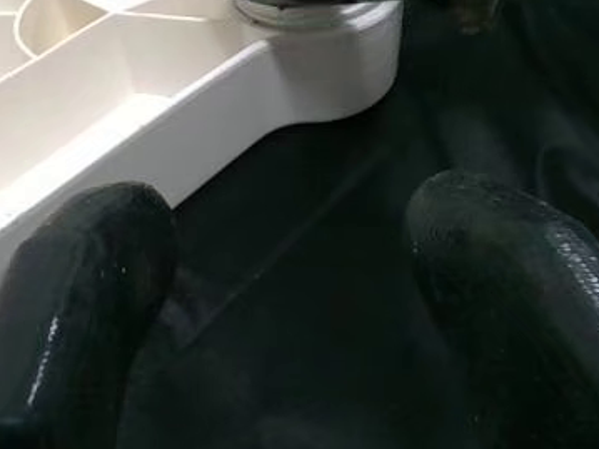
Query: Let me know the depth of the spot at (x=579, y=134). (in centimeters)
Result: Approximately 21.0 centimeters.
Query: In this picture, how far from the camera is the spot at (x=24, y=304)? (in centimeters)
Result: Roughly 6.3 centimeters.
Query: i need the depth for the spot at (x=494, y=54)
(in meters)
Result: I'd estimate 0.237 meters.
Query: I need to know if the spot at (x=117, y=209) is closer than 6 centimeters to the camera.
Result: no
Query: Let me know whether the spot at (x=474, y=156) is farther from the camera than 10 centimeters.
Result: yes
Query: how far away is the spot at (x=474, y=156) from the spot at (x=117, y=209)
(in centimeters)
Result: approx 14.3 centimeters
